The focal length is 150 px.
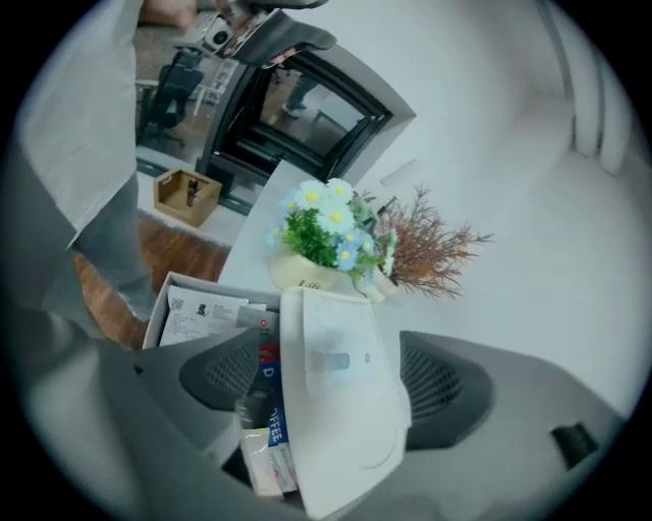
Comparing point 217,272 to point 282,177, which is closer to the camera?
point 282,177

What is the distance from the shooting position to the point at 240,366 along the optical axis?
0.203 feet

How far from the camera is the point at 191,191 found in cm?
82.1

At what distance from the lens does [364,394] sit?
0.438ft

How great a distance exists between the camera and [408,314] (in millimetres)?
457

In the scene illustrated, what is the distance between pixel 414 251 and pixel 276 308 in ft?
0.81

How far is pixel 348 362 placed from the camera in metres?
0.15

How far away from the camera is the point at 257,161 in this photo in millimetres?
1130

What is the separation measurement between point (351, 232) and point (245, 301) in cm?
15.4

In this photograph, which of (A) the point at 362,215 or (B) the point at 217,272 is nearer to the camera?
(A) the point at 362,215

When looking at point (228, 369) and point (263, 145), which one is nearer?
point (228, 369)

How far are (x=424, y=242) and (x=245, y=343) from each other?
0.29 meters

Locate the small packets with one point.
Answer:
[263,449]

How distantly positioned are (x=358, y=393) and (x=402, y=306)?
15.96 inches

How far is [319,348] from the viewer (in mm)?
146

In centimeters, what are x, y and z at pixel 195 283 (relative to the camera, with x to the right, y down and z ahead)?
(-13.3, 2.5, 12.5)

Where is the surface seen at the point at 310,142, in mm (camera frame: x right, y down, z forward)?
(-179, -1190, 1354)

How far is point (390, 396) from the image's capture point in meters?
0.14
